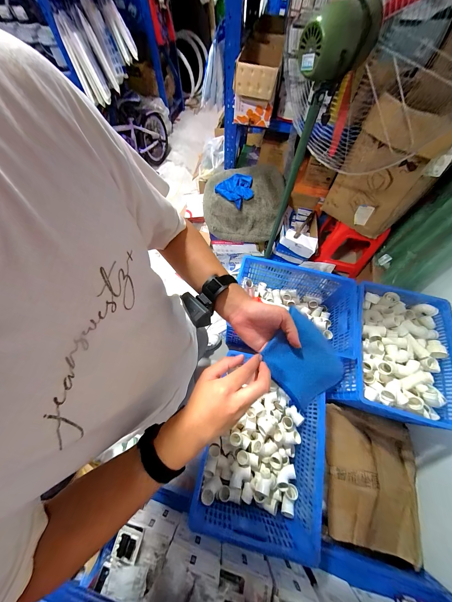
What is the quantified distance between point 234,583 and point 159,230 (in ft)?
3.630

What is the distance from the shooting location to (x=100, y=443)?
0.798 ft

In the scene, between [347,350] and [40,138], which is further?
[347,350]

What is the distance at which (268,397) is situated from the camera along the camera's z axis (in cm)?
107.7

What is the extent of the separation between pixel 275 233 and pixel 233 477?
1439mm

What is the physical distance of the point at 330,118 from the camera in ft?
2.541

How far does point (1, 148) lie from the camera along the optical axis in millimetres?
135

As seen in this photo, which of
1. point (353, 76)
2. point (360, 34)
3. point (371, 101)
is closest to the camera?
point (360, 34)

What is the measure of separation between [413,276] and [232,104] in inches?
54.54

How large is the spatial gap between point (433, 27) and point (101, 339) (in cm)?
127.4

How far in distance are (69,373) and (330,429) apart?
1247 millimetres

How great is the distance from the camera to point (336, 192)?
4.093 ft

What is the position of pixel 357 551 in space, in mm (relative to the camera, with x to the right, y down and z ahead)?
(566, 1089, 868)

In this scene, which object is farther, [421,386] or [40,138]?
[421,386]

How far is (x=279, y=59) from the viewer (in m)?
0.867

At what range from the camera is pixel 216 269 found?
0.360m

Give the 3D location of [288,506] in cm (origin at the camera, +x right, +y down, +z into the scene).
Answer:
(27.2, 91.4, 88.4)

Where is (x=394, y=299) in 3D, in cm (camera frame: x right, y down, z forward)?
(91.5, -0.4, 112.1)

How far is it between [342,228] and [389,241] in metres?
0.309

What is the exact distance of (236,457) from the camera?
1003 millimetres

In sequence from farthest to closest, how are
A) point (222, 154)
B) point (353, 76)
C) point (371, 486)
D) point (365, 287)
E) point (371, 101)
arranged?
point (222, 154) → point (365, 287) → point (371, 486) → point (371, 101) → point (353, 76)

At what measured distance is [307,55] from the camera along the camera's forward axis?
1.858 ft

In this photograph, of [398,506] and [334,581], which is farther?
[398,506]
